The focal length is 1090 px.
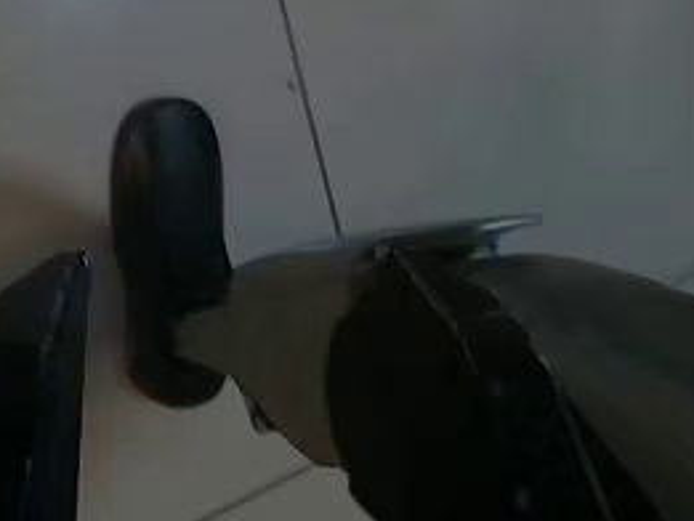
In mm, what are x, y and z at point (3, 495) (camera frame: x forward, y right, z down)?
(74, -24, 17)

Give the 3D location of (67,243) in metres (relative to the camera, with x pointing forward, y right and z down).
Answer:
(0.631, -0.166, -0.010)

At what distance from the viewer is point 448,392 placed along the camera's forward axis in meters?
0.095

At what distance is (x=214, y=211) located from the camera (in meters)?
0.652

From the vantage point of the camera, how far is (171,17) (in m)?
0.626

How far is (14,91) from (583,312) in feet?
1.348

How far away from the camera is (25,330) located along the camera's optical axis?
8.8 cm

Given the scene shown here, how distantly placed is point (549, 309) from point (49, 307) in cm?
20.9

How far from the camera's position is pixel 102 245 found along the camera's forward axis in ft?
2.105

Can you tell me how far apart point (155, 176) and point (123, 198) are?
25 mm

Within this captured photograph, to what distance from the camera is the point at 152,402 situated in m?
0.692

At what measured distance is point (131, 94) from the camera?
2.052 feet

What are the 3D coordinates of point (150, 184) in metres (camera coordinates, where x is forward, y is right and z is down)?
(0.624, -0.115, -0.044)

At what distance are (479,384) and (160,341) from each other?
581 mm

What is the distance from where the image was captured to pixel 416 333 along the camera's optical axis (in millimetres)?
103

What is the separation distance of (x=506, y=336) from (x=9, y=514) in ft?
0.143

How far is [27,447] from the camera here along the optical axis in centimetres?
7.8
